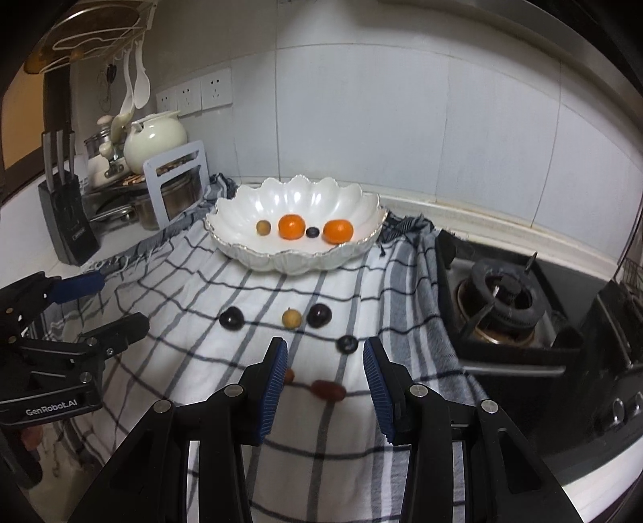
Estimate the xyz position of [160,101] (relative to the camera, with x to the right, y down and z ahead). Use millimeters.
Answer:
(-436, -466, 421)

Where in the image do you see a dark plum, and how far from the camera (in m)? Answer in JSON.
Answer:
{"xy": [231, 318], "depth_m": 0.259}

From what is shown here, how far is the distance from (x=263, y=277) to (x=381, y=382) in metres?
0.283

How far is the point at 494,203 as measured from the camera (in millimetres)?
423

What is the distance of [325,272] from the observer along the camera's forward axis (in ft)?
1.156

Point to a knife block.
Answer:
(66, 217)

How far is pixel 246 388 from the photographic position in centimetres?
8.0

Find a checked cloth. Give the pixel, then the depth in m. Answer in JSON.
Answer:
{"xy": [322, 455], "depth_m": 0.166}

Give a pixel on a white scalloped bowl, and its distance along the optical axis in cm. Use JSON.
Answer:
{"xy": [241, 252], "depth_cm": 28.2}

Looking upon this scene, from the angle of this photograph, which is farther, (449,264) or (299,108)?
(299,108)

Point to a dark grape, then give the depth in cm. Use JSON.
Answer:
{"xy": [348, 344], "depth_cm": 24.4}

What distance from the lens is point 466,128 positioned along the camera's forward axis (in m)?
0.351

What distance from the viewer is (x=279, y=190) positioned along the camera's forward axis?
0.472 metres

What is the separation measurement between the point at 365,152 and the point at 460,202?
0.223 meters

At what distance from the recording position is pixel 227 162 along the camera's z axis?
1.706ft

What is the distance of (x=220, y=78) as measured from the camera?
379 mm

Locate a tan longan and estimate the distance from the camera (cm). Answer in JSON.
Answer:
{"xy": [291, 319], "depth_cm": 26.5}

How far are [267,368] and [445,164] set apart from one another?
485mm

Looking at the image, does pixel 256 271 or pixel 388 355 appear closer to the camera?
pixel 388 355

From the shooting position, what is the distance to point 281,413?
0.643ft

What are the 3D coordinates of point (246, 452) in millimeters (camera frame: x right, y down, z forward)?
(-66, 149, 163)

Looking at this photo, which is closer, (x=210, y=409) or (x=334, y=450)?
(x=210, y=409)

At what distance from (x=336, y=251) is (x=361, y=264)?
85mm
